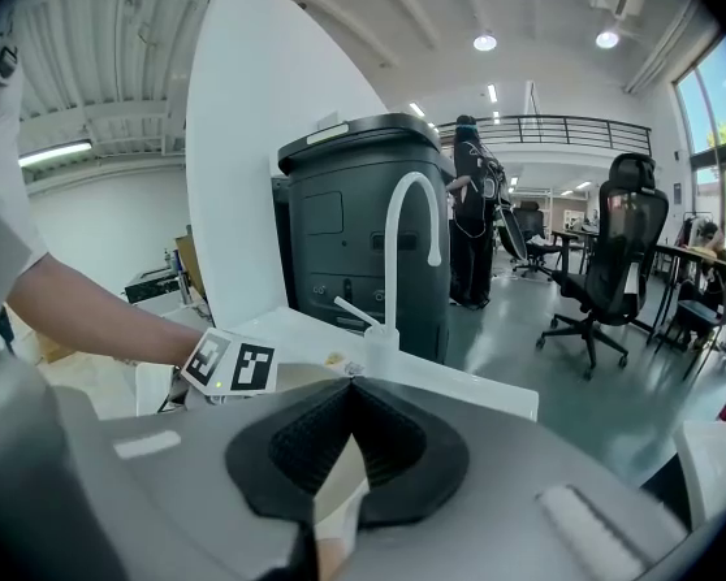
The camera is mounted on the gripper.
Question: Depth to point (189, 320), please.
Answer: About 645 mm

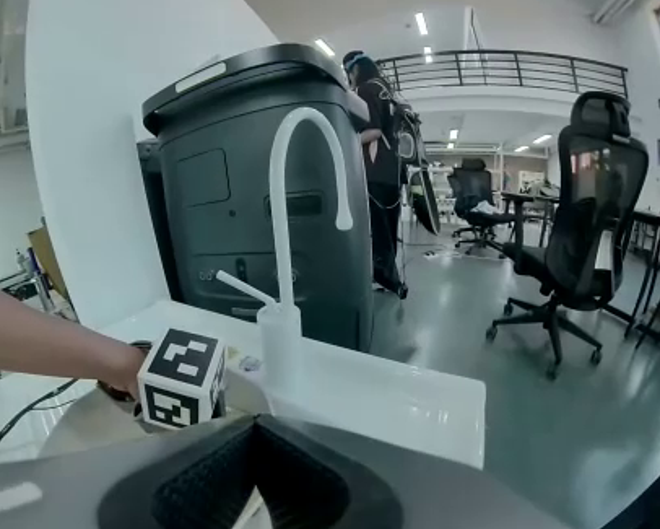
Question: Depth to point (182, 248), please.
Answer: About 591 mm

